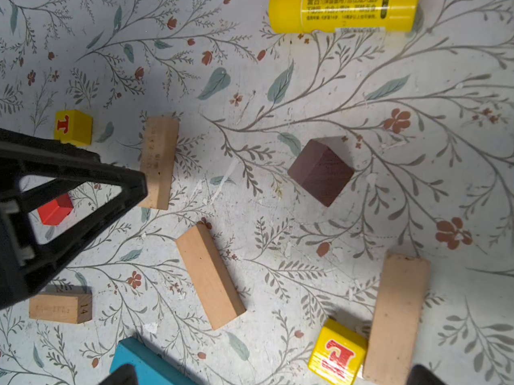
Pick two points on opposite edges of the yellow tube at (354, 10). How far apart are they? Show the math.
Physical size: about 9.5 cm
Edge pixels: (269, 10), (415, 10)
Size in pixels = 415 - 269 = 146 px
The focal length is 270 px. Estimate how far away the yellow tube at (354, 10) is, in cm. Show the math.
Distance = focal length * physical size / size in pixels = 270 * 9.5 / 146 = 17.6 cm
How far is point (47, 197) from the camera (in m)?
0.20
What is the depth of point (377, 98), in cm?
18.5
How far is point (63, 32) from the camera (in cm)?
30.9
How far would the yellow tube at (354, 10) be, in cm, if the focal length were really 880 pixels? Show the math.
Distance = focal length * physical size / size in pixels = 880 * 9.5 / 146 = 57.3 cm
